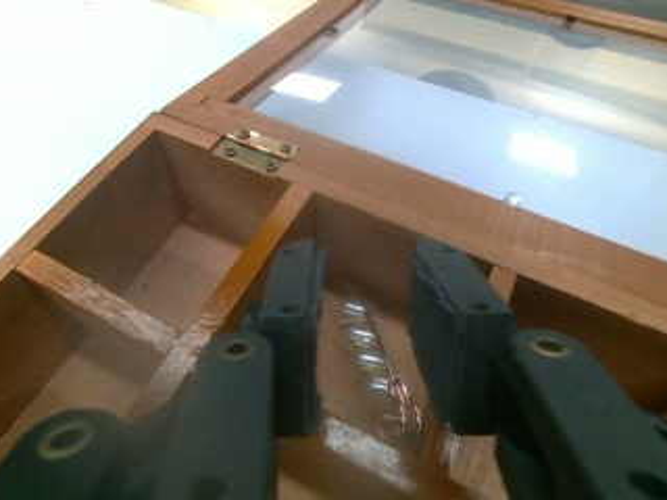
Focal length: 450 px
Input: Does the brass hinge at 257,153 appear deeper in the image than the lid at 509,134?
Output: No.
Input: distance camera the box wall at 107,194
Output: The camera is 14.6 cm from the box wall at 107,194.
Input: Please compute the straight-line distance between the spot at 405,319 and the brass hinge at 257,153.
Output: The distance is about 7.8 cm.
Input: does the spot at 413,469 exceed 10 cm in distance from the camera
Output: No.
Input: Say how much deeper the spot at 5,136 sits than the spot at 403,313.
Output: Around 6.0 cm, I think.
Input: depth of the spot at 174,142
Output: It's 15.5 cm away.
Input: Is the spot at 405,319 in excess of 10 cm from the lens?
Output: Yes.
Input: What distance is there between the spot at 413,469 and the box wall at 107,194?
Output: 12.4 cm
